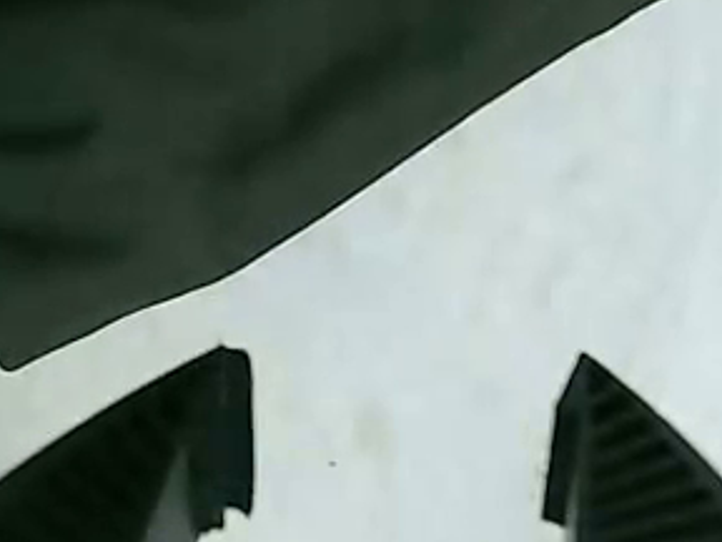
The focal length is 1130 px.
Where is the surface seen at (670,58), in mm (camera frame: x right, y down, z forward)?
(63, -43, 230)

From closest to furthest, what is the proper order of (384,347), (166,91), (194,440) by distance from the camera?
1. (194,440)
2. (166,91)
3. (384,347)

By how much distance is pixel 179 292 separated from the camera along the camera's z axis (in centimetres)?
22.3

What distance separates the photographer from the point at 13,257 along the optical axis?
21.3 cm

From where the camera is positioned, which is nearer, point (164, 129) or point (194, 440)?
point (194, 440)

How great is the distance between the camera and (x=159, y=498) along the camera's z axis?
109 mm

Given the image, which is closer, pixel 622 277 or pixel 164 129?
pixel 164 129

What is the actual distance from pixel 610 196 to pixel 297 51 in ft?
0.240

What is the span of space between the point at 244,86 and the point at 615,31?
77 millimetres

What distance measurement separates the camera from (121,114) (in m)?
0.207

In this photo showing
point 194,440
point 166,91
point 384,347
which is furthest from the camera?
point 384,347

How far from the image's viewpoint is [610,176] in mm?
234

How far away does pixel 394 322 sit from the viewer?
236 mm

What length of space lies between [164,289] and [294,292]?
0.027 m

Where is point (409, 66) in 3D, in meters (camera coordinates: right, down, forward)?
(0.009, -0.039, 0.212)

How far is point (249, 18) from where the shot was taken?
8.09 inches

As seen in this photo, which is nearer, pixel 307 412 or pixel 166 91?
pixel 166 91

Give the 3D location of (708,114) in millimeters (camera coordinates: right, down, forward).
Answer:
(71, -32, 234)

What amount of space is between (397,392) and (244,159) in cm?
6.1

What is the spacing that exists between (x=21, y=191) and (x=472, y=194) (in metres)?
0.089

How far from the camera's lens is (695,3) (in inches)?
8.98

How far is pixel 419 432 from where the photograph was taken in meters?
0.242

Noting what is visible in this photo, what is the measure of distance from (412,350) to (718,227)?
0.069 meters
